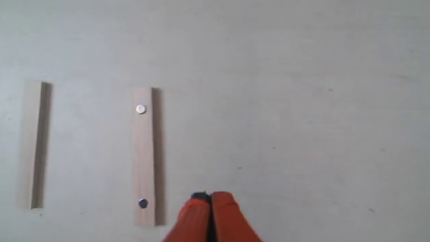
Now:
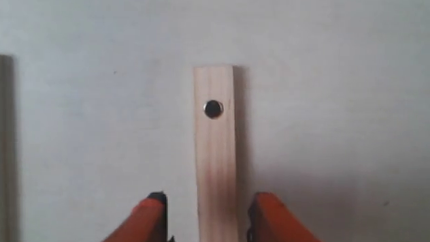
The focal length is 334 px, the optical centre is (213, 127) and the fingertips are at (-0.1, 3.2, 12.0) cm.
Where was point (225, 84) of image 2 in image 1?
[147, 97]
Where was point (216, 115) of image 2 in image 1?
[141, 113]
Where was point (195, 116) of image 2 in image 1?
[131, 113]
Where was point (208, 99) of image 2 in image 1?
[138, 104]
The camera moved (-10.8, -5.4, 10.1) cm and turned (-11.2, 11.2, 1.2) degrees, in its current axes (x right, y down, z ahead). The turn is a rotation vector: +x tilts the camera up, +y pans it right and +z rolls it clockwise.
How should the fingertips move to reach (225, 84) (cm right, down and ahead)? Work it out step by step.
Same point in image 1: (147, 97)
Lens distortion: small
With the camera's turn undone = (147, 97) rotated by (11.2, -11.2, -1.2) degrees = (70, 27)
Shift in x = 70 - 225 = -155 px
Pixels from centre = 70 - 213 = -143 px
Depth = (focal length × move right - pixels from centre × move ahead) / shift = (334 × (-10.8) - (-143) × 10.1) / (-155) = (-3607.2 - (-1444.3)) / (-155) = -2162.9 / (-155) = 14.0 cm
Right of the camera = (x - centre x) × depth / focal length = (225 - 213) × 14.0 / 334 = 0.5 cm
Down from the camera = (y - centre y) × depth / focal length = (84 - 127) × 14.0 / 334 = -1.8 cm
Offset = (right, down, depth) - fingertips = (0.5, -1.8, 14.0) - (-0.1, 3.2, 12.0) = (0.6, -5.0, 2.0) cm
Between the fingers? no
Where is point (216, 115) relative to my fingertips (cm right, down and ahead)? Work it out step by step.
Same point in image 1: (141, 113)
Lens distortion: small
With the camera's turn undone = (141, 113) rotated by (11.2, -11.2, -1.2) degrees = (64, 45)
Shift in x = 64 - 216 = -152 px
Pixels from centre = 64 - 213 = -149 px
Depth = (focal length × move right - pixels from centre × move ahead) / shift = (334 × (-10.8) - (-149) × 10.1) / (-152) = (-3607.2 - (-1504.9)) / (-152) = -2102.3 / (-152) = 13.8 cm
Right of the camera = (x - centre x) × depth / focal length = (216 - 213) × 13.8 / 334 = 0.1 cm
Down from the camera = (y - centre y) × depth / focal length = (115 - 127) × 13.8 / 334 = -0.5 cm
Offset = (right, down, depth) - fingertips = (0.1, -0.5, 13.8) - (-0.1, 3.2, 12.0) = (0.2, -3.7, 1.8) cm
Between the fingers? no
